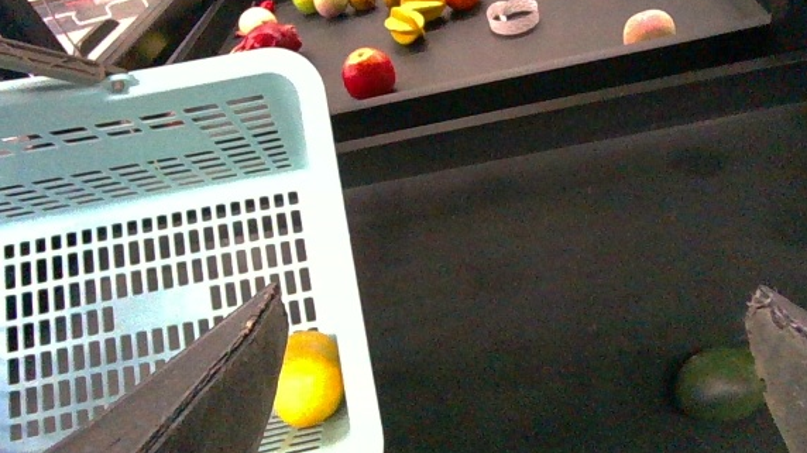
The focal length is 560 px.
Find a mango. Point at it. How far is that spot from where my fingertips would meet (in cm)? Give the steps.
Where the fingertips would meet: pixel (495, 292), depth ≈ 10.0 cm
Mango: pixel (311, 378), depth ≈ 42.3 cm
Ahead = object depth - fingertip depth = 42.3 - 10.0 = 32.3 cm
Right of the fingertips ≈ -11.4 cm
Down from the fingertips ≈ 13.8 cm
Straight-line distance = sqrt(ahead^2 + right^2 + down^2) = sqrt(32.3^2 + (-11.4)^2 + 13.8^2) = 36.9 cm
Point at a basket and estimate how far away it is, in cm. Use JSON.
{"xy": [170, 189], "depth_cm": 51.0}
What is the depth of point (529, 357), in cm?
60.0
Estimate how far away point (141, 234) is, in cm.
51.3
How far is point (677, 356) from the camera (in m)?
0.560
